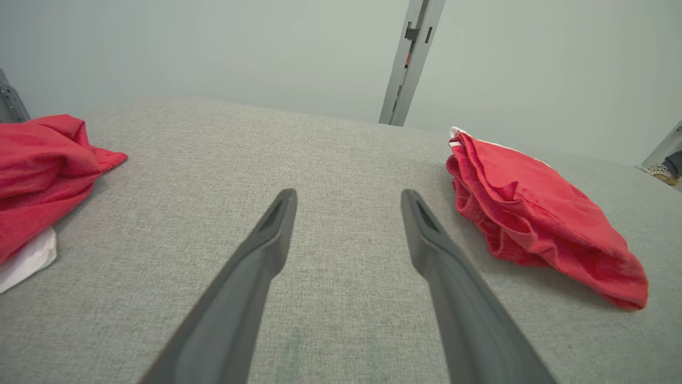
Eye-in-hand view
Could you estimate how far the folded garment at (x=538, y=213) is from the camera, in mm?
About 190 mm.
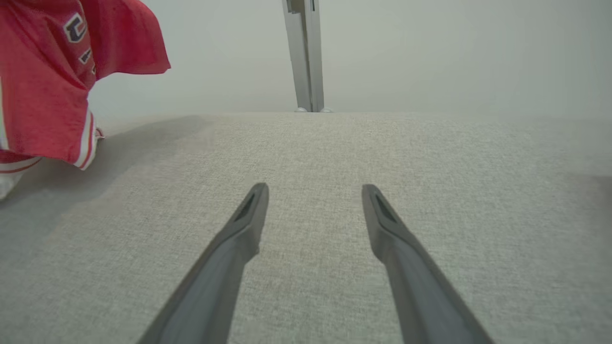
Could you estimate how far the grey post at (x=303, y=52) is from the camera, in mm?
About 570 mm.
